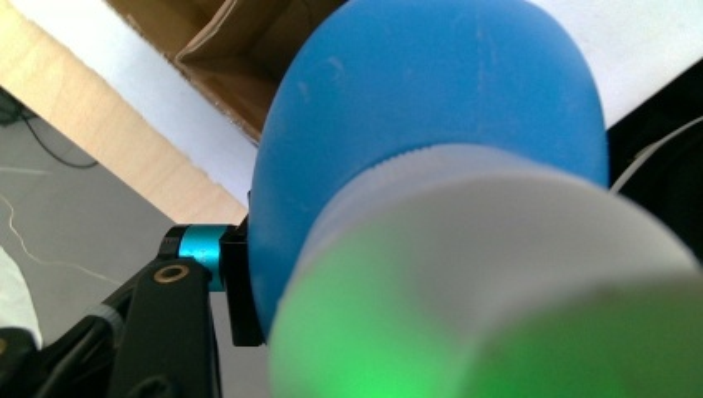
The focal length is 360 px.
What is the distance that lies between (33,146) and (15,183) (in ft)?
0.512

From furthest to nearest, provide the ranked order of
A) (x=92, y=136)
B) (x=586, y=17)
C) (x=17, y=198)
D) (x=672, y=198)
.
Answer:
(x=17, y=198), (x=672, y=198), (x=92, y=136), (x=586, y=17)

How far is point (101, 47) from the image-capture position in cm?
34.0

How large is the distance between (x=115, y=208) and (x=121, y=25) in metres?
1.072

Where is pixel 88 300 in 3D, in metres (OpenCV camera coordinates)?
(-0.988, 0.382, 1.340)

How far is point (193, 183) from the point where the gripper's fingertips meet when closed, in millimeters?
344

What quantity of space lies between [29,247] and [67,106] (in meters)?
1.260

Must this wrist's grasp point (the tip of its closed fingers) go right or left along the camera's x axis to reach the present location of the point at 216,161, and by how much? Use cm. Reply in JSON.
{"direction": "left", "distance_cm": 15.7}

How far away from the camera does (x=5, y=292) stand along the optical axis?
50.85 inches

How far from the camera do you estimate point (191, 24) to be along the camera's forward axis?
9.95 inches

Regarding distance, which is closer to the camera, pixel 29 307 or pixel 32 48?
pixel 32 48

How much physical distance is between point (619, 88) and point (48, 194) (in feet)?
5.040

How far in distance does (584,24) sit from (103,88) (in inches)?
18.40

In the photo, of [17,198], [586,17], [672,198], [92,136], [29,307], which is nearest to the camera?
[586,17]

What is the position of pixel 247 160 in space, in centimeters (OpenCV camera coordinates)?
(-11.2, -4.2, 39.0)

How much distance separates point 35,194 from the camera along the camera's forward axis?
3.926 feet

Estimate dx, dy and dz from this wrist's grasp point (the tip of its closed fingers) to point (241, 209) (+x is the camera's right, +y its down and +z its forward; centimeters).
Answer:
(-13.7, 0.5, 30.1)

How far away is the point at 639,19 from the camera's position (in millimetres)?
324

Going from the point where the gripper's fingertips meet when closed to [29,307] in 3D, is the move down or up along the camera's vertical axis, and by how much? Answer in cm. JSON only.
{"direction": "down", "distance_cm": 39.9}

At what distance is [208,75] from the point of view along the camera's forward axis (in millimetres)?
201

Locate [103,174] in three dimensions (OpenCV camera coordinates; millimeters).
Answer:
(-816, -80, 1175)

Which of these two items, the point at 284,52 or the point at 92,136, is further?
the point at 92,136

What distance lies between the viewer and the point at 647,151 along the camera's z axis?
0.439 m

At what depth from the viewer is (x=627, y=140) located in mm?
445

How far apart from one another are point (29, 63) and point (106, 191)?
984 millimetres

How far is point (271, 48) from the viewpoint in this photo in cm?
33.4
